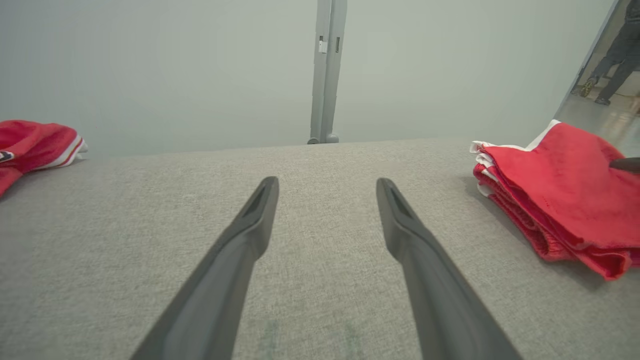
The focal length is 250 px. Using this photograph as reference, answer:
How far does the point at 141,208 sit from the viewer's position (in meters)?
0.223

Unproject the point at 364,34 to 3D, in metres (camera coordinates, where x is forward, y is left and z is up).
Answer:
(0.616, -0.117, 0.349)

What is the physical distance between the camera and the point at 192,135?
2.011 feet

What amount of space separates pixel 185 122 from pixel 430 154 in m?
0.549

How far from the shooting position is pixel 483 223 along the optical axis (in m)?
0.240

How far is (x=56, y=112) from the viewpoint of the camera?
0.498 meters

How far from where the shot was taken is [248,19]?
0.522 metres

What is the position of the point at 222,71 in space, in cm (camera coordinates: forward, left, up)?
(55.9, 22.0, 23.1)

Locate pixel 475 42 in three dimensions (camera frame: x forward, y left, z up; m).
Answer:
(0.708, -0.466, 0.386)

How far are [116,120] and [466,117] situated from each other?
1.029m

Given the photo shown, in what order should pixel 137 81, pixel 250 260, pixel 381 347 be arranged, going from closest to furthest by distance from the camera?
1. pixel 250 260
2. pixel 381 347
3. pixel 137 81

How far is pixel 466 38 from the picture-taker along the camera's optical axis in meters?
0.694

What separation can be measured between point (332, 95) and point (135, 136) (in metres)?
0.500

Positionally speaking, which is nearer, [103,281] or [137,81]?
[103,281]

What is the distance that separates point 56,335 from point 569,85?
1425 millimetres

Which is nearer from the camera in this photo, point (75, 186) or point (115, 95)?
point (75, 186)

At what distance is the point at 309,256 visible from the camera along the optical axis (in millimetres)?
191

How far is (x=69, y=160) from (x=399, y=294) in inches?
15.89

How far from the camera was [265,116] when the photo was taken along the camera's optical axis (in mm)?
642

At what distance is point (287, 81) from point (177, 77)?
0.248m

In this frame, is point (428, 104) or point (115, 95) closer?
point (115, 95)

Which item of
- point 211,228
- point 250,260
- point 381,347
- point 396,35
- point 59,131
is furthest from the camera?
point 396,35

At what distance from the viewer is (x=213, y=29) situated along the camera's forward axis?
1.680 feet
